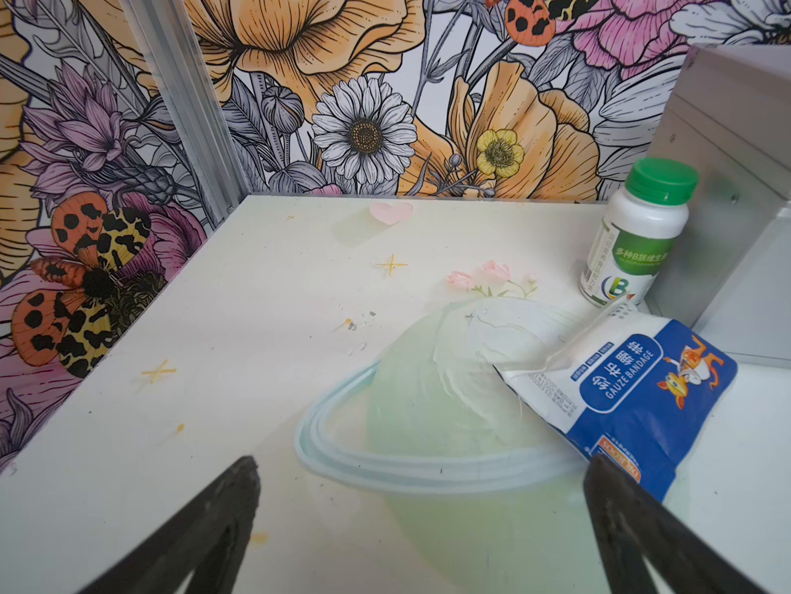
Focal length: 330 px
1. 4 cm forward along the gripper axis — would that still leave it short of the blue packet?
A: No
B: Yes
B
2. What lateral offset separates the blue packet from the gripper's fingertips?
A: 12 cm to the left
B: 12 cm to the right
B
